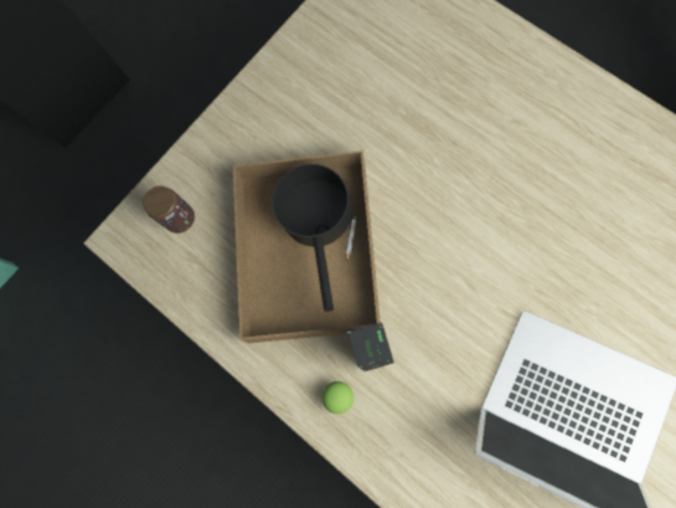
The picture puts the jar seen at column 169, row 209 at a depth of 135 centimeters.
Looking through the camera, the box seen at column 371, row 347 is about 115 centimeters away.
The estimated distance from the spot at column 92, row 241 to the laptop seen at column 577, row 421 is 117 centimeters.
The distance from the camera to the laptop seen at column 577, row 421 is 126 centimeters.
From the box seen at column 371, row 347 to the pot seen at column 311, row 209 it is 42 centimeters.
Measured from the camera, the pot seen at column 311, row 209 is 144 centimeters away.
Depth-wise, the spot at column 92, row 241 exceeds the spot at column 610, row 414 by 24 centimeters.
